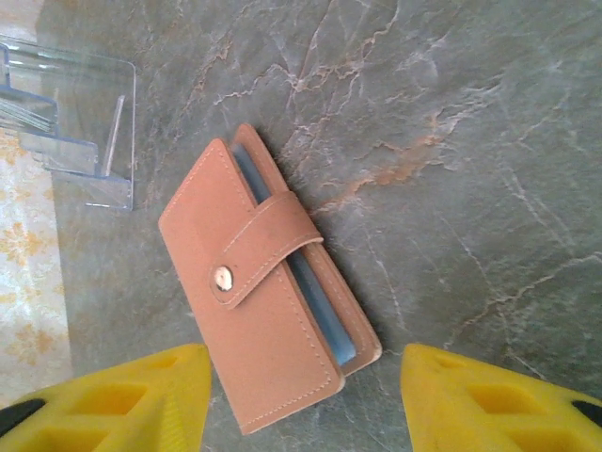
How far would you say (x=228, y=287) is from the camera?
0.136m

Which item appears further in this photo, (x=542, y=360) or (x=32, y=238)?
(x=32, y=238)

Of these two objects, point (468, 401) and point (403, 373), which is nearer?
point (468, 401)

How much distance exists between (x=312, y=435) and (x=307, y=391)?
0.040 meters

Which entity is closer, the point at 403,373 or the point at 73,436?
the point at 73,436

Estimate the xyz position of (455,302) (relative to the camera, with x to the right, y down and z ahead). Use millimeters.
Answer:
(41, 22, 99)

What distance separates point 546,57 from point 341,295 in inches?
3.27

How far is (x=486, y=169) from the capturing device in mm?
91

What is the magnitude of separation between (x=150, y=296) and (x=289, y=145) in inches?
6.81

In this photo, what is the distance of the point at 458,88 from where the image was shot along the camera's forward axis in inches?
3.71

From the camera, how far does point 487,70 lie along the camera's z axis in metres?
0.089

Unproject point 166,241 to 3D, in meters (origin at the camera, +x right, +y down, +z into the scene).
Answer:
(-0.067, 0.009, 0.178)

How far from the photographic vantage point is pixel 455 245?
0.322 feet

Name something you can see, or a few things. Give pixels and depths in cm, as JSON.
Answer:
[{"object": "patterned wall", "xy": [28, 283], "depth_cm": 52.1}]

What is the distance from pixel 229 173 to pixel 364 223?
0.186 ft

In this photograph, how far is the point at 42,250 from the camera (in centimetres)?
53.3

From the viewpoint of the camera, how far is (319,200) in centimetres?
13.2

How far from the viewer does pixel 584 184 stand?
77 millimetres
